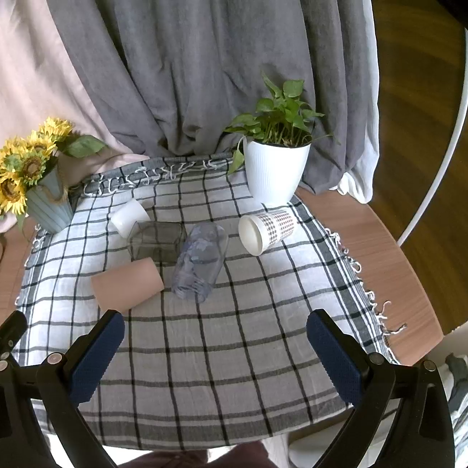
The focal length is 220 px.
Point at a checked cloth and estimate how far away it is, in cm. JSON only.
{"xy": [228, 369], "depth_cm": 28.0}
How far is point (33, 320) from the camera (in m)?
0.323
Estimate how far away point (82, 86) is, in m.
0.385
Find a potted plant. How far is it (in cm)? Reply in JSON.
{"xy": [278, 132], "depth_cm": 40.1}
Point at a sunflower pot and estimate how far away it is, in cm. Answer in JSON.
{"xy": [48, 205], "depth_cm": 41.1}
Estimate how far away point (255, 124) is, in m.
0.336
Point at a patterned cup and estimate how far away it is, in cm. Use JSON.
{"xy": [260, 231], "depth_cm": 35.3}
